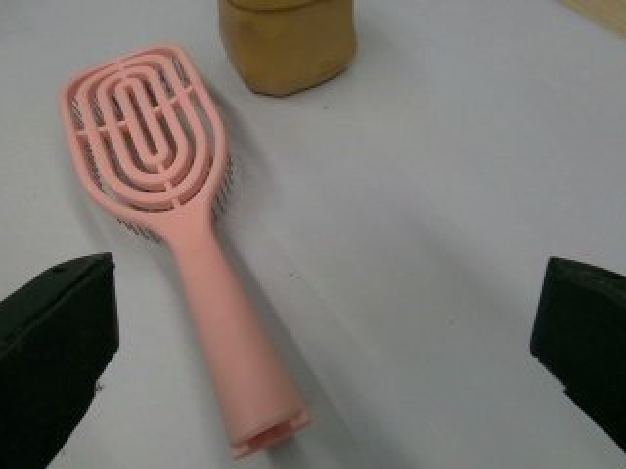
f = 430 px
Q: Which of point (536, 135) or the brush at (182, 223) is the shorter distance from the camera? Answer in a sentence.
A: Looking at point (536, 135) and the brush at (182, 223), the camera sits closer to the brush at (182, 223).
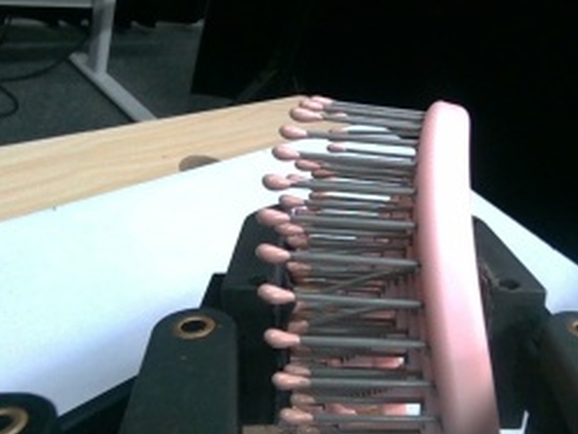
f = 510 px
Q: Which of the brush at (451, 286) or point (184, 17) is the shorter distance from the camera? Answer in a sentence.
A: Looking at the brush at (451, 286) and point (184, 17), the camera sits closer to the brush at (451, 286).
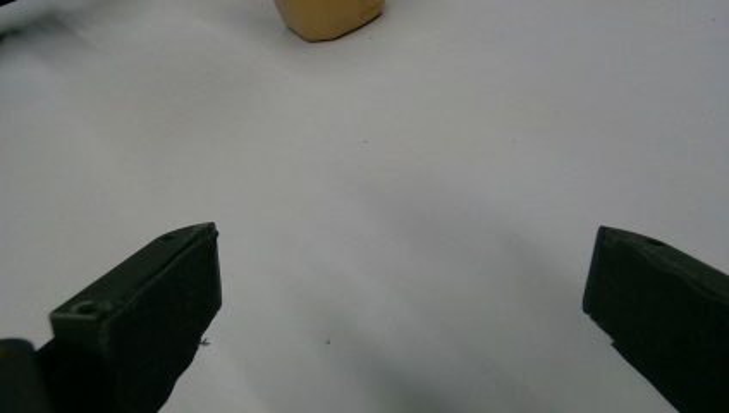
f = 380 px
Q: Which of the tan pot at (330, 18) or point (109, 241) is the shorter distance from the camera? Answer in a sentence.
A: Looking at the tan pot at (330, 18) and point (109, 241), the camera sits closer to point (109, 241).
